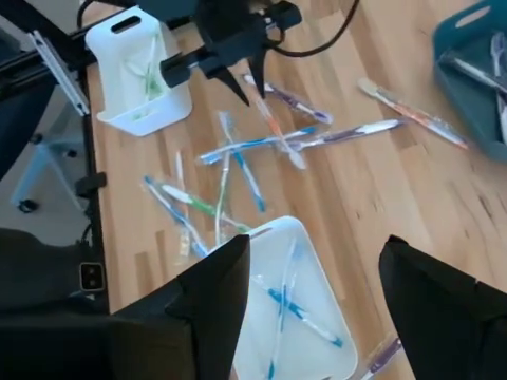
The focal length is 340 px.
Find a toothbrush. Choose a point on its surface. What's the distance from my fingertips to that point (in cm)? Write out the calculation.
Where the fingertips would meet: at (316, 250), depth ≈ 10.9 cm
Toothbrush: at (432, 122), depth ≈ 49.0 cm
Ahead = object depth - fingertip depth = 49.0 - 10.9 = 38.1 cm
Right of the fingertips ≈ 20.4 cm
Down from the fingertips ≈ -11.8 cm
Distance = √(ahead² + right² + down²) = √(38.1² + 20.4² + (-11.8)²) = 44.8 cm
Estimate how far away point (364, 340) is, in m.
0.44
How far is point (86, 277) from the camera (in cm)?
51.5
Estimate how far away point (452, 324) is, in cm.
6.8
